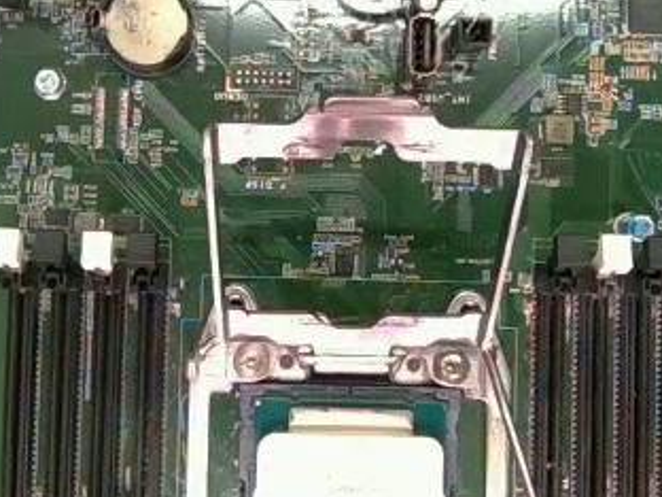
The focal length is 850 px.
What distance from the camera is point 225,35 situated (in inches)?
7.95

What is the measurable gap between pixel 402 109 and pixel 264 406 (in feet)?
0.262

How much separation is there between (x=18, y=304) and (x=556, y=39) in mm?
143

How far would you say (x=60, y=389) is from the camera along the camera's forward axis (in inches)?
7.74

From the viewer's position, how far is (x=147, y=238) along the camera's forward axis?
0.602 feet

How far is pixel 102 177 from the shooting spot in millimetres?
200

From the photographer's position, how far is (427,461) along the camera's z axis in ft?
0.639

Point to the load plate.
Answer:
[361, 136]

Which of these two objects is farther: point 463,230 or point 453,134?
point 463,230

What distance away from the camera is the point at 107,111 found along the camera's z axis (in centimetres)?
20.1

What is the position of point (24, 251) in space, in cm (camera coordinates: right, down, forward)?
(-6.8, 0.1, 18.5)

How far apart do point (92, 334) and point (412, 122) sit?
0.306 ft

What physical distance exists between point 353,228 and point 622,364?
71 millimetres

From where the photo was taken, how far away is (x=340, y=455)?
0.194 m

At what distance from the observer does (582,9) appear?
20.5cm

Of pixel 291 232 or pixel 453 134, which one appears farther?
pixel 291 232

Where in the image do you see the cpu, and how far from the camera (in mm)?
(351, 466), 194 mm

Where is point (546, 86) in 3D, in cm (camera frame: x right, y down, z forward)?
(5.2, -4.0, 20.5)
